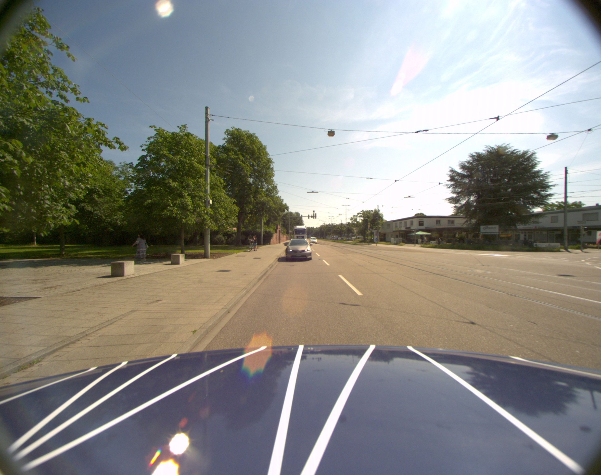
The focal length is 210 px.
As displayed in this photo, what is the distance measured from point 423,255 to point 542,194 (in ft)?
114

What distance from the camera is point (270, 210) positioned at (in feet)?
79.0

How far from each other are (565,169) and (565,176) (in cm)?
104

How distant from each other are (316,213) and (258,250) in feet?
69.1

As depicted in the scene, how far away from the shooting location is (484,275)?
9.34 m

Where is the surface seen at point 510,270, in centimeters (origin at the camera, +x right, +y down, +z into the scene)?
(1080, 156, 1090)

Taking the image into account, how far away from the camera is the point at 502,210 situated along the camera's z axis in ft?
124

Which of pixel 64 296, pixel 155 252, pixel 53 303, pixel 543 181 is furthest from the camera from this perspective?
pixel 543 181

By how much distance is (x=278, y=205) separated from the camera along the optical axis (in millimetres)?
29939

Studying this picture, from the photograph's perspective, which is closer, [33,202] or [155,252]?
[33,202]

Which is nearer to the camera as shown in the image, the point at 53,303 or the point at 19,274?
the point at 53,303

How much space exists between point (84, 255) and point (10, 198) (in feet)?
47.1

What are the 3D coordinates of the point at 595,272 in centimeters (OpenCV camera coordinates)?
(1428, 160, 1025)

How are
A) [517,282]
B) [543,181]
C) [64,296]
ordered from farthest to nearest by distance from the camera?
[543,181] > [517,282] > [64,296]

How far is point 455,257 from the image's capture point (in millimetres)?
17368

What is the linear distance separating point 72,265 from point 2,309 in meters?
8.26

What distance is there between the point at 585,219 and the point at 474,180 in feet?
61.1

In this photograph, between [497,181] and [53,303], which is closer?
[53,303]

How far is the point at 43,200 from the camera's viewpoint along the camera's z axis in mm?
6066

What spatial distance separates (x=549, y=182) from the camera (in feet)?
110

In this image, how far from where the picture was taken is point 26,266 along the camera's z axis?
32.8 feet

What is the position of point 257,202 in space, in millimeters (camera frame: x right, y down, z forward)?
(-5104, -4322, 24218)

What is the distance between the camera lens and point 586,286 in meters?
7.42
